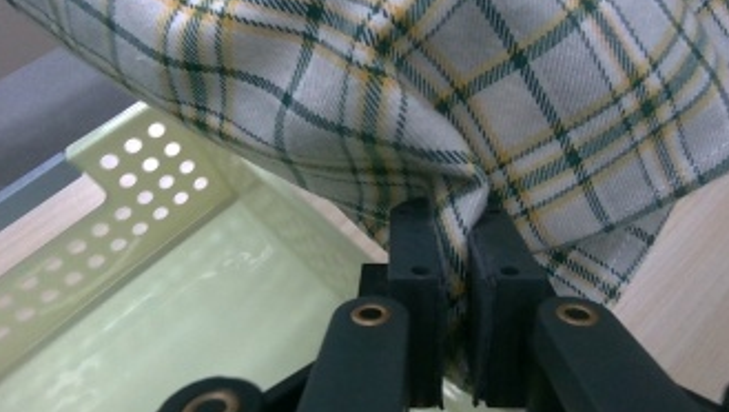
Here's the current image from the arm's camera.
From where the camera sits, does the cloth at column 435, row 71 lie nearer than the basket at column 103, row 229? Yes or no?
yes
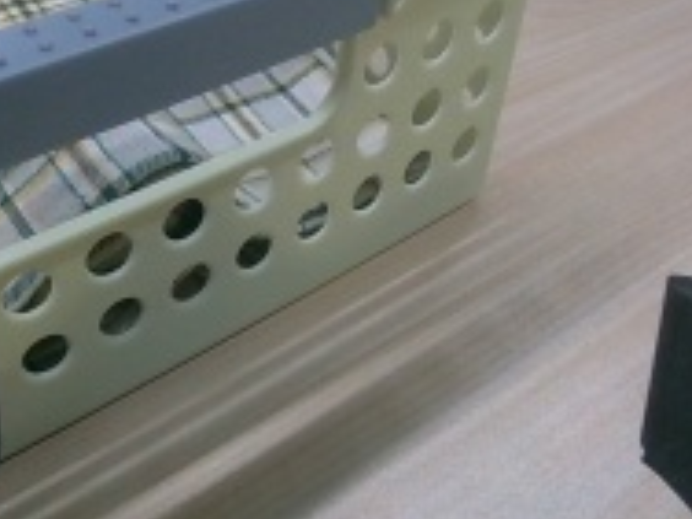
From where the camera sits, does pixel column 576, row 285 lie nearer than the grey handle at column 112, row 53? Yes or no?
no
